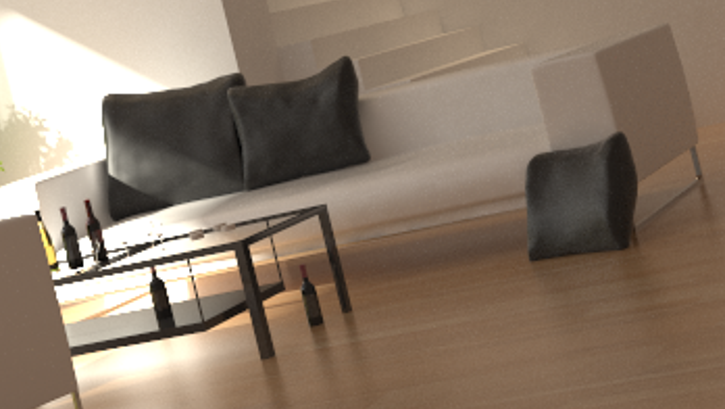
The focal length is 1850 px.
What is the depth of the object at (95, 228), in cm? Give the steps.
Opposite edges: (87, 200), (102, 264)
Actual size ≈ 25.8 cm
Size in pixels = sqrt((102 - 87)^2 + (264 - 200)^2) = 66 px
Depth = focal length * actual size / size in pixels = 1850 * 25.8 / 66 = 723.2 cm
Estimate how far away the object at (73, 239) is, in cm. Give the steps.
Opposite edges: (63, 207), (76, 270)
Actual size ≈ 24.6 cm
Size in pixels = sqrt((76 - 63)^2 + (270 - 207)^2) = 64 px
Depth = focal length * actual size / size in pixels = 1850 * 24.6 / 64 = 711.1 cm
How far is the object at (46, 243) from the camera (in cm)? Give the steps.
Opposite edges: (38, 211), (56, 271)
Actual size ≈ 24.1 cm
Size in pixels = sqrt((56 - 38)^2 + (271 - 211)^2) = 63 px
Depth = focal length * actual size / size in pixels = 1850 * 24.1 / 63 = 707.7 cm
